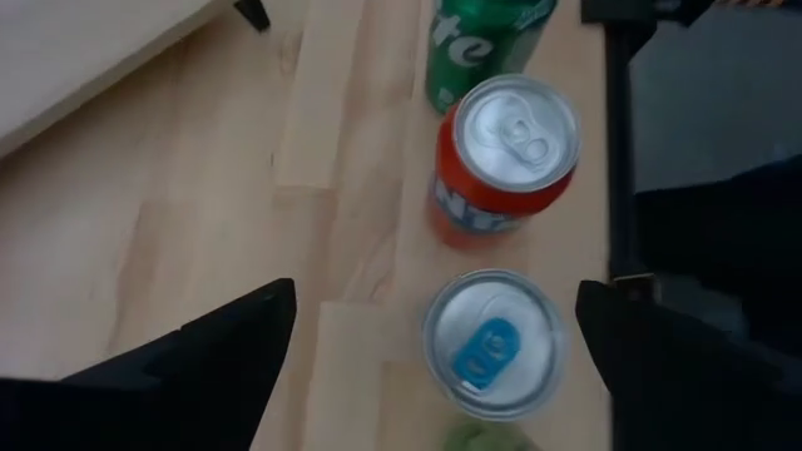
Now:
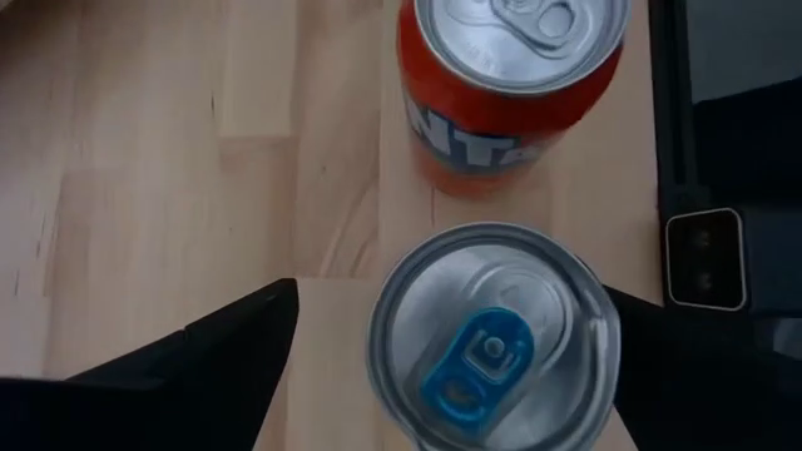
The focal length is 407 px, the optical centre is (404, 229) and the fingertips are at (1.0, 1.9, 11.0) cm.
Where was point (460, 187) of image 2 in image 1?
[463, 241]
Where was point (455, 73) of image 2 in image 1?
[473, 172]
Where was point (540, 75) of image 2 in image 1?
[524, 180]
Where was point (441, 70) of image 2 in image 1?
[465, 169]
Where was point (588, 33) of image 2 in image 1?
[555, 158]
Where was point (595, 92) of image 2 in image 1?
[556, 193]
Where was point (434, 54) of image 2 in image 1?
[462, 159]
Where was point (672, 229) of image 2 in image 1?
[615, 288]
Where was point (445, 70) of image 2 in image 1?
[467, 170]
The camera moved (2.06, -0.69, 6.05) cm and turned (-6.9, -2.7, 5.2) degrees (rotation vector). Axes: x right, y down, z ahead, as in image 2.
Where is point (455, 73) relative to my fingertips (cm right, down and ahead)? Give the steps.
Same point in image 1: (473, 172)
Lens distortion: small
Corrected for the turn = (473, 172) rotated by (6.9, 2.7, -5.2) degrees = (487, 113)
Parallax in y = 113 - 73 = 40 px
Pixels from centre = 113 - 229 = -116 px
Depth = (focal length * move down - pixels from centre * move ahead) / parallax = (407 * (-0.69) - (-116) * 6.05) / 40 = (-280.83 - (-701.8)) / 40 = 420.97 / 40 = 10.5 cm
Right of the camera = (x - centre x) * depth / focal length = (455 - 404) * 10.5 / 407 = 1.3 cm
Down from the camera = (y - centre y) * depth / focal length = (73 - 229) * 10.5 / 407 = -4.0 cm
Offset = (right, down, depth) - fingertips = (1.3, -4.0, 10.5) - (1.0, 1.9, 11.0) = (0.3, -5.9, -0.5) cm
Between the fingers? no
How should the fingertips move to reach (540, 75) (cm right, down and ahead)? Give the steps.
Same point in image 1: (524, 180)
Lens distortion: small
Corrected for the turn = (524, 180) rotated by (6.9, 2.7, -5.2) degrees = (541, 116)
Parallax in y = 116 - 75 = 41 px
Pixels from centre = 116 - 229 = -113 px
Depth = (focal length * move down - pixels from centre * move ahead) / parallax = (407 * (-0.69) - (-113) * 6.05) / 41 = (-280.83 - (-683.65)) / 41 = 402.82 / 41 = 9.8 cm
Right of the camera = (x - centre x) * depth / focal length = (540 - 404) * 9.8 / 407 = 3.3 cm
Down from the camera = (y - centre y) * depth / focal length = (75 - 229) * 9.8 / 407 = -3.7 cm
Offset = (right, down, depth) - fingertips = (3.3, -3.7, 9.8) - (1.0, 1.9, 11.0) = (2.3, -5.6, -1.2) cm
Between the fingers? no
